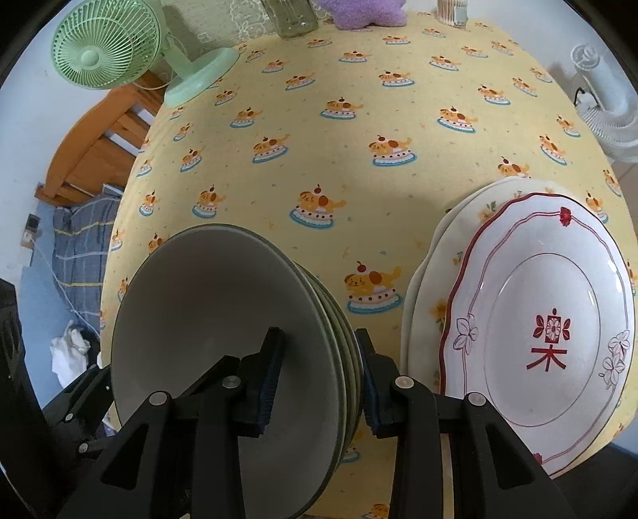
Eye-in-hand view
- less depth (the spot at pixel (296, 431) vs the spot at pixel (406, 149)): spot at pixel (296, 431)
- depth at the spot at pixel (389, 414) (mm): 66
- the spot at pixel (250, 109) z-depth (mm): 242
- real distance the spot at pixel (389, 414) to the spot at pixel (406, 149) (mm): 192
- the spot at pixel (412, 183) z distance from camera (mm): 170
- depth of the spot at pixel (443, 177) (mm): 164
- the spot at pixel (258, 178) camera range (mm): 210
